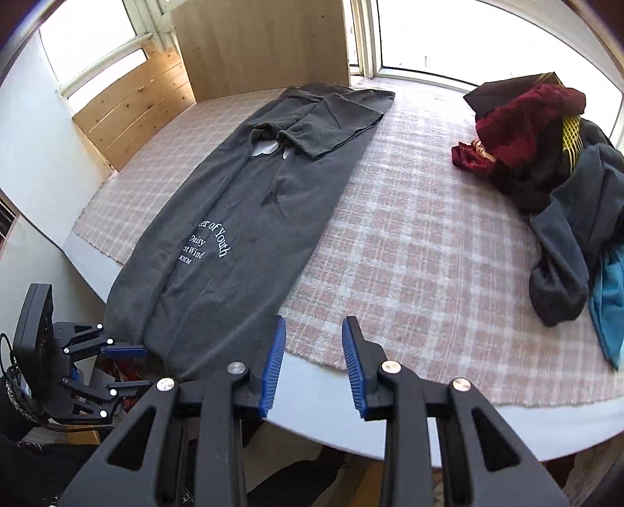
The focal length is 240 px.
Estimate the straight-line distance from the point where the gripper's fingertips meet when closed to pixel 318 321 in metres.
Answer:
0.095

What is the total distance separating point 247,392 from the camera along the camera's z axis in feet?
0.236

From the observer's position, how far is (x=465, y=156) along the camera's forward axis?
27.9cm

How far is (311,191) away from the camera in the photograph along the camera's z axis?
29.9 cm

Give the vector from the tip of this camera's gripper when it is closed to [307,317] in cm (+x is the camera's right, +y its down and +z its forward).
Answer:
(-0.5, 1.9, 9.5)

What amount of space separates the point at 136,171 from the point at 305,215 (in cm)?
52.5

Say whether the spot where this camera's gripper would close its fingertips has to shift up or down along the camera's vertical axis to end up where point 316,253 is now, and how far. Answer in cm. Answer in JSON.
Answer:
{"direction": "up", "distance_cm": 4.2}

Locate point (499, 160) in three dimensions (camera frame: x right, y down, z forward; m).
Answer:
(0.270, -0.142, 0.240)

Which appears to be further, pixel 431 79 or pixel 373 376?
pixel 431 79

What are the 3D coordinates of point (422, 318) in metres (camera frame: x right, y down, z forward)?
(0.105, 0.057, 0.205)

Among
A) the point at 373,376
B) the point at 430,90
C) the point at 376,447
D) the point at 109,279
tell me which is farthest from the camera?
the point at 430,90

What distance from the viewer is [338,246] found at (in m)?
0.259

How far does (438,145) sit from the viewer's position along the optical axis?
328 mm

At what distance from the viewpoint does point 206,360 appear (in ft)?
0.681

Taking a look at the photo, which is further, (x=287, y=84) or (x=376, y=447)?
(x=287, y=84)

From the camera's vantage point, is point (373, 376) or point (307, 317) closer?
point (373, 376)

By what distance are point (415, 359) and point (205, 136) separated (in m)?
0.583

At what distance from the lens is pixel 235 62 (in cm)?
50.9

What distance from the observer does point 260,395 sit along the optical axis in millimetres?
71

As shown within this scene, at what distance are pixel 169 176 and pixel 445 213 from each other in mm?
498

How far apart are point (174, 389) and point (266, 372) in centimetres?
3.5

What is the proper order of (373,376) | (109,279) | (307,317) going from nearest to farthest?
(373,376) → (307,317) → (109,279)

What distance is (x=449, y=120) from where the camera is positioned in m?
0.370

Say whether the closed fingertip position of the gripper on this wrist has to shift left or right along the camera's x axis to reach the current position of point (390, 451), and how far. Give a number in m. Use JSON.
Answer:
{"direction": "right", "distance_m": 0.020}

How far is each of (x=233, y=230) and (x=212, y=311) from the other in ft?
0.356

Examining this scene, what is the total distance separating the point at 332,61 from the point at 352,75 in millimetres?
119

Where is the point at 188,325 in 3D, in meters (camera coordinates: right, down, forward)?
(-0.136, 0.073, 0.232)
